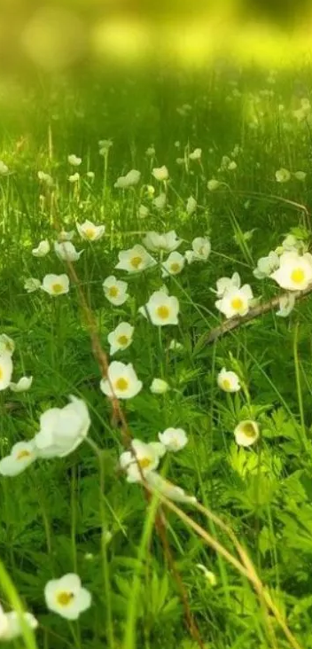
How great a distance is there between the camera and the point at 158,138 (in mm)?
4002

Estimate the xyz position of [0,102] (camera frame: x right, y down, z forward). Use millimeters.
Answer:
(-976, -1393, 5452)

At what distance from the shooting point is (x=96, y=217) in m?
2.82

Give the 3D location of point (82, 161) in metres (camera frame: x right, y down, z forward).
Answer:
(-0.32, -0.70, 3.75)

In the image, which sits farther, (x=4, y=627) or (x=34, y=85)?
(x=34, y=85)

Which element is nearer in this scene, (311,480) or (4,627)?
(4,627)

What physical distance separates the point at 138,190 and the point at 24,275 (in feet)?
3.45

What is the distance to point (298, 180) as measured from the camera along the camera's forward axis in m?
2.86

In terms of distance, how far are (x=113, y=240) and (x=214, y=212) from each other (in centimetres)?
34

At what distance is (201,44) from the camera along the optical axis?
5.05 meters

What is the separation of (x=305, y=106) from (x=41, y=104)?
2143 mm

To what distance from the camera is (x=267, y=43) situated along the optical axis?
16.0 feet

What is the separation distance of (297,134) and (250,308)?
2003 mm

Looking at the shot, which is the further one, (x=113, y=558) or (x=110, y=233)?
(x=110, y=233)

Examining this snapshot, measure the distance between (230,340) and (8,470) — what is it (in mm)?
844

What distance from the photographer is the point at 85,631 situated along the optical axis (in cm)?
109

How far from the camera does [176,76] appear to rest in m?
4.94

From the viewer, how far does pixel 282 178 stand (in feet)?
8.36

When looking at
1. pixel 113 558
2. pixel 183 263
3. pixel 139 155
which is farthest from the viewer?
pixel 139 155

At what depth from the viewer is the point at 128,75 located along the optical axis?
6.13 meters

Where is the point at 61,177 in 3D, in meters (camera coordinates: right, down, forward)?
(-0.38, -0.59, 3.48)

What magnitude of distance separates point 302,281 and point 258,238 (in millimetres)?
1164

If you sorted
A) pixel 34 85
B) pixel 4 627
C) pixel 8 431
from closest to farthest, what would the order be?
pixel 4 627
pixel 8 431
pixel 34 85
